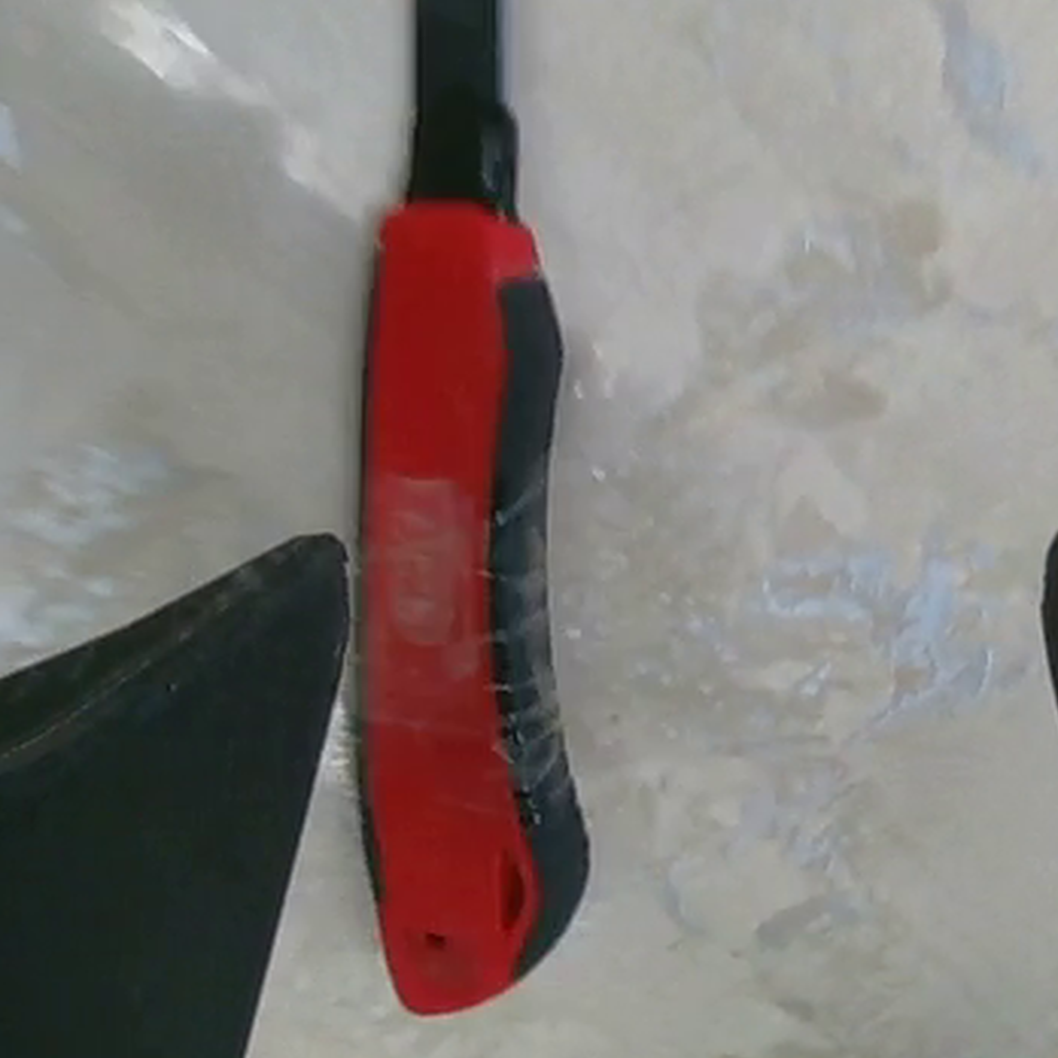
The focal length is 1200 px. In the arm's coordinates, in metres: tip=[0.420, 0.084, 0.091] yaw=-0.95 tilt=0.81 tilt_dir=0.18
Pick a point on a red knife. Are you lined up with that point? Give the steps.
Red knife: pixel (466, 582)
Where the gripper would land if lowered vertically: (538, 464)
Error right in the picture ≈ -0.013 m
Error up in the picture ≈ -0.019 m
Picture right, in the arm's axes = (cos(yaw), sin(yaw)) = (cos(-0.95), sin(-0.95)) = (0.582, -0.813)
Picture up, in the arm's axes = (-sin(yaw), cos(yaw)) = (0.813, 0.582)
Move = error right × picture right + error up × picture up = -0.013 × (0.582, -0.813) + (-0.019) × (0.813, 0.582) = (-0.023, 0.000) m
New position = tip + move = (0.420, 0.084) + (-0.023, 0.000) = (0.397, 0.084) m
Length of the move = √((-0.023)² + 0.000²) = 0.023 m
Lined up (within 0.02 m)? 0.023 ≥ 0.02, so no
